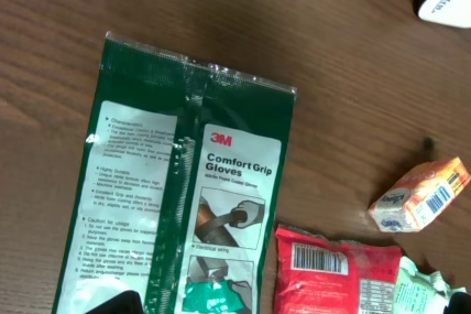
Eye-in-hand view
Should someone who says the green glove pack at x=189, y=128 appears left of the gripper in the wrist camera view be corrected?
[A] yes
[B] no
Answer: [B] no
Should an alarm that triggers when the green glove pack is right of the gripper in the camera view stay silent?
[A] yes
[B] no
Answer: [A] yes
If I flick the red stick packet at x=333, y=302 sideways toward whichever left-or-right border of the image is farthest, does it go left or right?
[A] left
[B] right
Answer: [A] left
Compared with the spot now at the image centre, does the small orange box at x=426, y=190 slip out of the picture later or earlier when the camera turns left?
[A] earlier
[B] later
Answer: [A] earlier
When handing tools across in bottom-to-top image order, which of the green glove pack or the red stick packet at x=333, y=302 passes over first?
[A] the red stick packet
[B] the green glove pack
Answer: [A] the red stick packet
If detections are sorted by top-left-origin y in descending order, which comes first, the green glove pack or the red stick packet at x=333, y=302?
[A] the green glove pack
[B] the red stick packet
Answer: [B] the red stick packet
